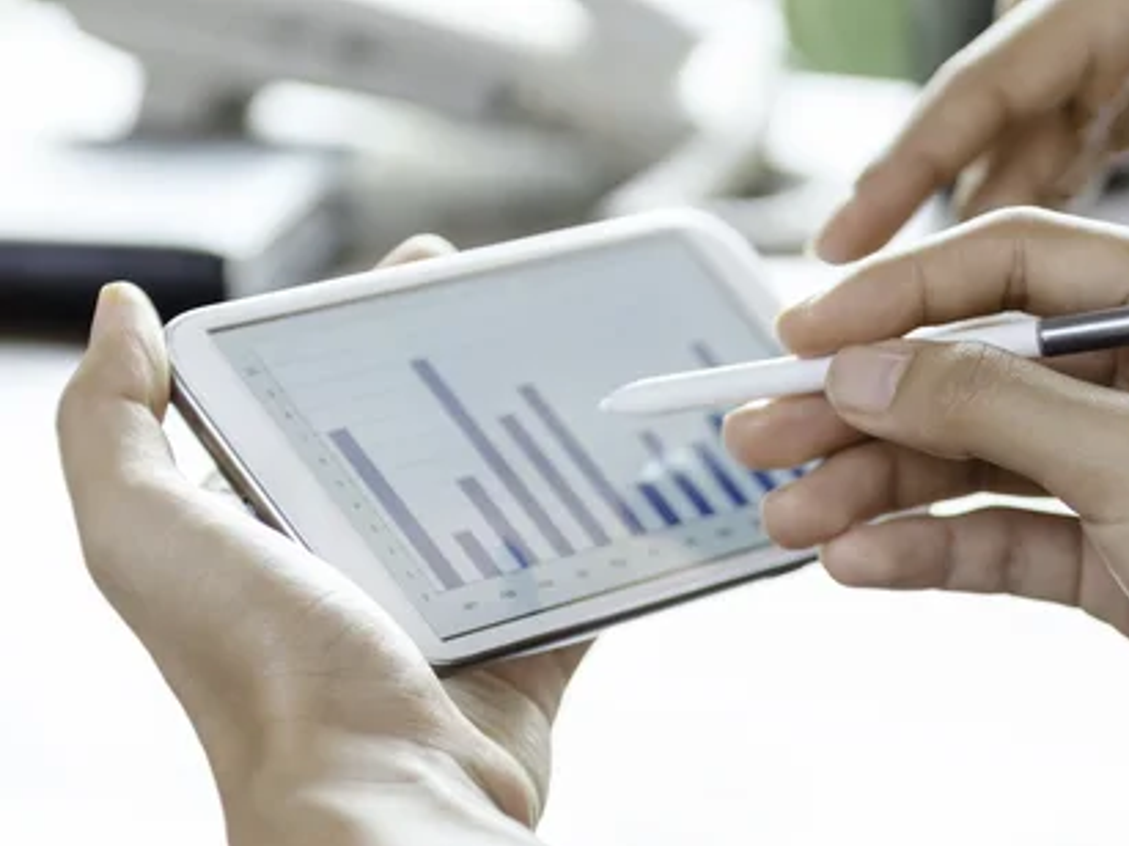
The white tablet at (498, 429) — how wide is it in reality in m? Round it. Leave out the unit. 0.09
